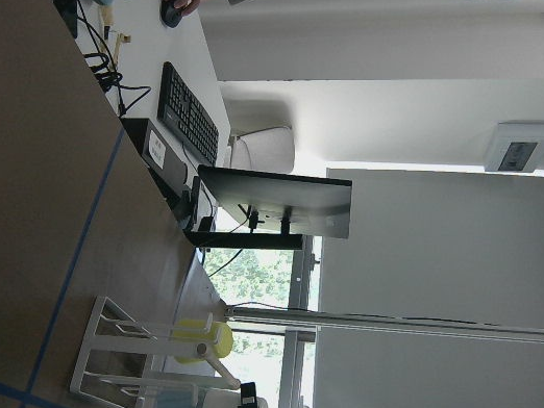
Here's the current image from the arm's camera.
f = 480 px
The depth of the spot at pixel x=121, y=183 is 0.73 m.
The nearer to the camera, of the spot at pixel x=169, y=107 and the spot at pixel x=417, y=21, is the spot at pixel x=169, y=107.
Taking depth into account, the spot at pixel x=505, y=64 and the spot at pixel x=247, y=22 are 1.22 m apart.
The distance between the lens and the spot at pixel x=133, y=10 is 0.98 m.
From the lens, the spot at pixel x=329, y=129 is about 2.58 m away.
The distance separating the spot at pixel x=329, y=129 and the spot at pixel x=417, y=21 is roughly 0.65 m.
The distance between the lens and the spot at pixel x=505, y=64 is 2.18 m.
